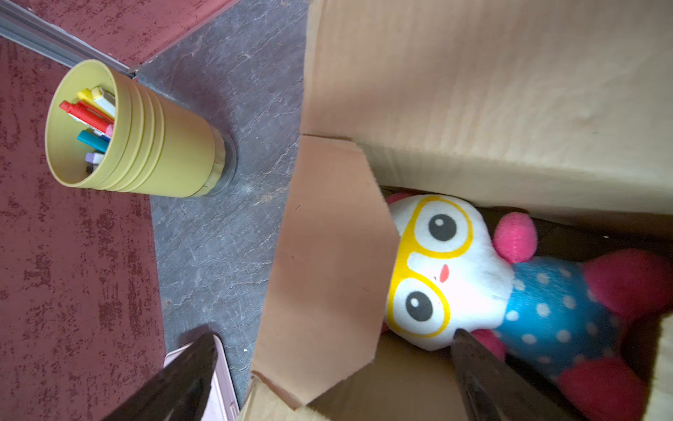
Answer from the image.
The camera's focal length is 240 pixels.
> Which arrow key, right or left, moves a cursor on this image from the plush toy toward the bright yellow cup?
left
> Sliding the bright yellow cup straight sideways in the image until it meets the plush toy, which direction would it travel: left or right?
right
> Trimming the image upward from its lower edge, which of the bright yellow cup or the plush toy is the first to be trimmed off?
the plush toy
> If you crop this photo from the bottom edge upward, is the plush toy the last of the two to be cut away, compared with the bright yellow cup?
no
